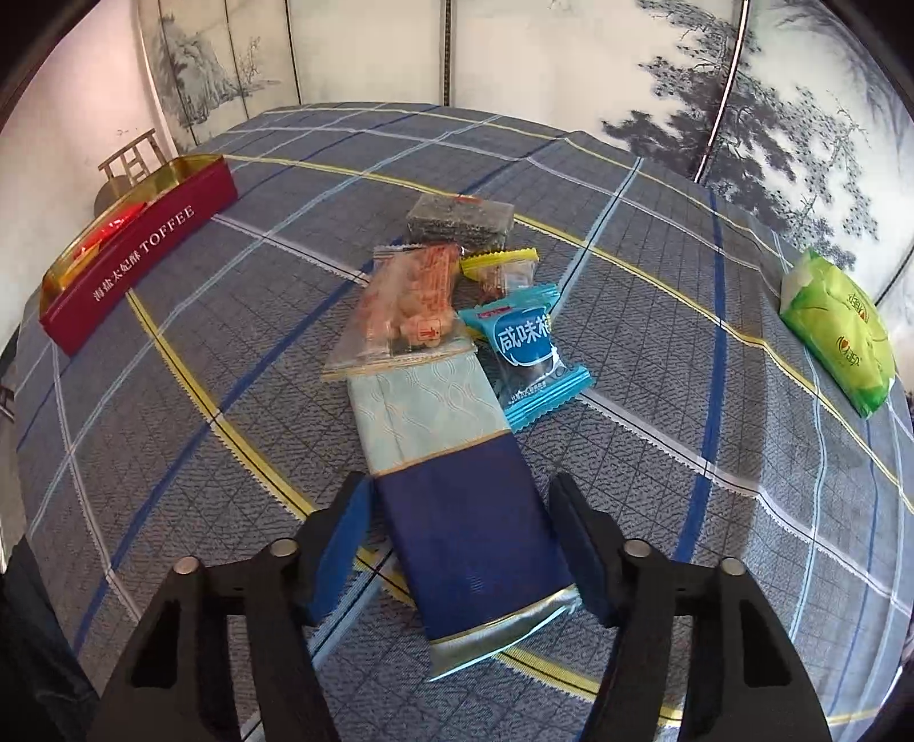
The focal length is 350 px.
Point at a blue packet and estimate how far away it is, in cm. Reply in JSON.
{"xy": [537, 382], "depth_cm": 13.7}
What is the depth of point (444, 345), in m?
0.137
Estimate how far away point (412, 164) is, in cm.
28.0
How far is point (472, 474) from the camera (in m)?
0.116
